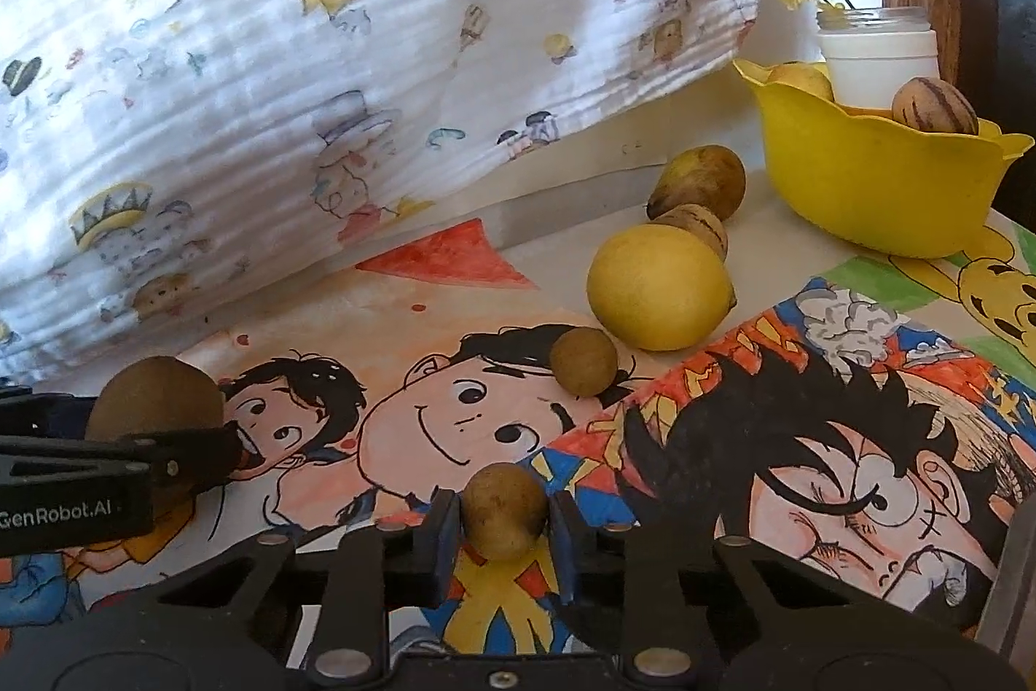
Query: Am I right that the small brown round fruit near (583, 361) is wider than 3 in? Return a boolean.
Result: false
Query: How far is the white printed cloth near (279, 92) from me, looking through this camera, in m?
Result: 0.180
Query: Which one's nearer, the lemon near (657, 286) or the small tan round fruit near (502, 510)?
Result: small tan round fruit
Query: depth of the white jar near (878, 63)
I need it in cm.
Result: 21.9
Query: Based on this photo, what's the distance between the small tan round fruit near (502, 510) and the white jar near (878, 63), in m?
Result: 0.314
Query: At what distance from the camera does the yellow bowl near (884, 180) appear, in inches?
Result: 9.2
